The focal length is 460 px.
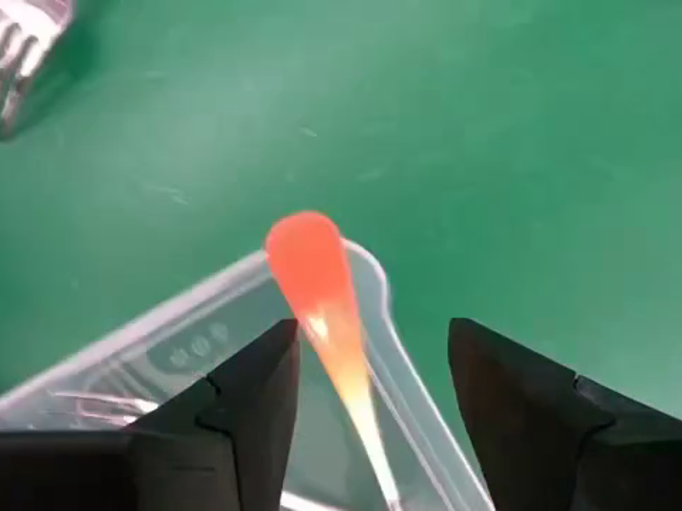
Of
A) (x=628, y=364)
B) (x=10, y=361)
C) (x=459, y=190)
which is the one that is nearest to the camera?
(x=10, y=361)

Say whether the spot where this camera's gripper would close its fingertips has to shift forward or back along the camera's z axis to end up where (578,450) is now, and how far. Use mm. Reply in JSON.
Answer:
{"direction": "back", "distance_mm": 50}

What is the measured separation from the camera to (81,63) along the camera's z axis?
187 mm

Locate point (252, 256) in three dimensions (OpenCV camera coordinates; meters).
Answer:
(-0.039, 0.000, 0.203)

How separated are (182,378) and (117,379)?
0.027m

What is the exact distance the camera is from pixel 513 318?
0.232 metres

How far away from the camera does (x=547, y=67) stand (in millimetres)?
233

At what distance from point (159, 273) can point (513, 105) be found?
0.608 ft

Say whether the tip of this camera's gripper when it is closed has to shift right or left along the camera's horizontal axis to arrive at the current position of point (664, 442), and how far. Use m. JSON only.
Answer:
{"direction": "right", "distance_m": 0.025}

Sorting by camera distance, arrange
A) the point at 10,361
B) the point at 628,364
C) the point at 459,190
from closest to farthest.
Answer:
the point at 10,361 < the point at 459,190 < the point at 628,364

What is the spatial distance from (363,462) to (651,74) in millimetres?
249

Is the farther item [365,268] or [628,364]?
[628,364]

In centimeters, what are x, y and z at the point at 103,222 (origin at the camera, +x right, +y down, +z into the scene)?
(-10.0, -1.4, 19.0)

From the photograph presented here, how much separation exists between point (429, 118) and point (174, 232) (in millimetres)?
129

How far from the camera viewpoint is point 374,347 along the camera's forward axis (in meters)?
0.216

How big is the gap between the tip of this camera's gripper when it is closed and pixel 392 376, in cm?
11.7

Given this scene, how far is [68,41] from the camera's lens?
0.610 ft

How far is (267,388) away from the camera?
7.3 cm

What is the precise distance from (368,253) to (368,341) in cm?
4.1

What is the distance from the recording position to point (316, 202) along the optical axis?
209 millimetres

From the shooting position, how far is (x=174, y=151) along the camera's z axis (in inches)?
7.69

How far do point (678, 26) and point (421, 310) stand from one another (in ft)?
0.682

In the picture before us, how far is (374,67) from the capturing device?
0.701ft

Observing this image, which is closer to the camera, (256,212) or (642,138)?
(256,212)

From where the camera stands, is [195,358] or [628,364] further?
[628,364]

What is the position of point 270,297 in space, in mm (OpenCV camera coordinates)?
(-31, 19, 204)

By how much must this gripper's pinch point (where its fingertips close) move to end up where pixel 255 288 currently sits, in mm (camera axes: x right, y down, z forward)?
(-46, -5, 94)
